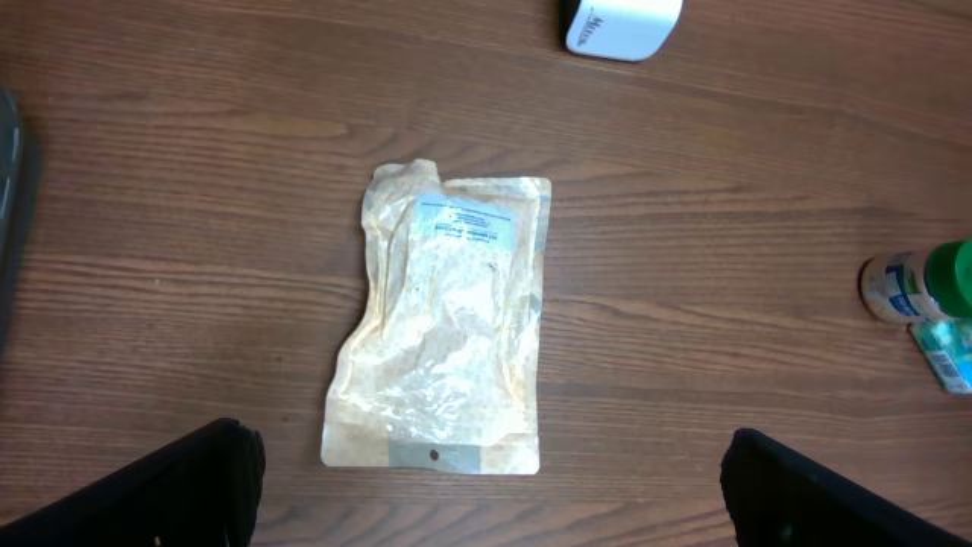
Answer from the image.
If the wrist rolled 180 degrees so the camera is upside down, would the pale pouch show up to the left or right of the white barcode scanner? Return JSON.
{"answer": "right"}

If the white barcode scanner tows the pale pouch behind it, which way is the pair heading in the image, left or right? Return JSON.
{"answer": "right"}

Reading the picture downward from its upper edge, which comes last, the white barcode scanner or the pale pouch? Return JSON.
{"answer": "the pale pouch"}

